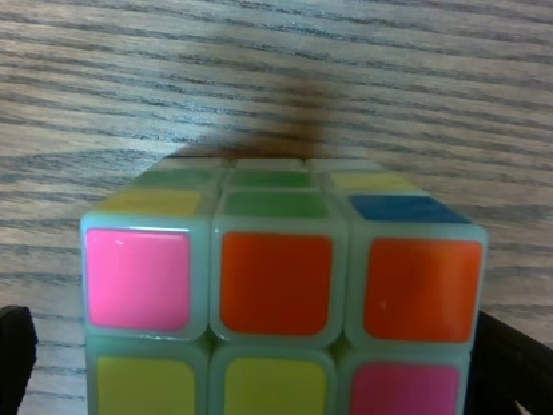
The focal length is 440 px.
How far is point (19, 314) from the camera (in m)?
0.090
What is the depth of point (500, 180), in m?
0.110
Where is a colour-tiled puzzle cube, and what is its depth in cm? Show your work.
Pixel: (282, 272)
Opposite edges: (84, 286), (480, 286)
Size in the image = 480 - 84 = 396 px
Actual size: about 5.4 cm
Distance = focal length * actual size / size in the image = 440 * 5.4 / 396 = 6.0 cm
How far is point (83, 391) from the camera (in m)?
0.128
